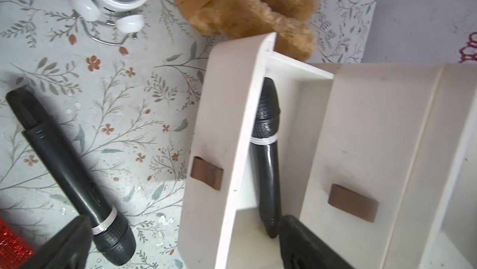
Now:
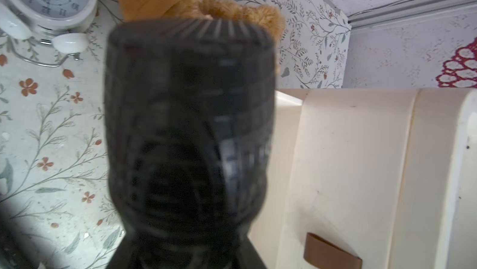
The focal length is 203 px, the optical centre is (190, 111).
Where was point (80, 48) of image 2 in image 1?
[138, 28]
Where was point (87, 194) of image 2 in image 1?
[140, 154]
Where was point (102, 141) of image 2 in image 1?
[150, 110]
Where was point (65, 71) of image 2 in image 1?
[121, 48]
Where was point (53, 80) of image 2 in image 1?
[112, 57]
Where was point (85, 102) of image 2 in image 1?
[137, 77]
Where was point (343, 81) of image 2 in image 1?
[363, 54]
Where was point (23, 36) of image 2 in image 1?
[94, 18]
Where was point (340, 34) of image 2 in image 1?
[365, 5]
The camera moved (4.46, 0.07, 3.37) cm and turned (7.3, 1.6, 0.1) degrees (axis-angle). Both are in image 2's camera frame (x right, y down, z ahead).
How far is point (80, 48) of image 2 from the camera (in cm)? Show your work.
Match in image 1: (138, 28)
Lens distortion: small, but non-square pixels can throw off triangulation
Depth ~ 20.0 cm
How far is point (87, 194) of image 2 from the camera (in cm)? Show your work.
Match in image 1: (140, 154)
Lens distortion: small, but non-square pixels can throw off triangulation
Depth ~ 24.5 cm
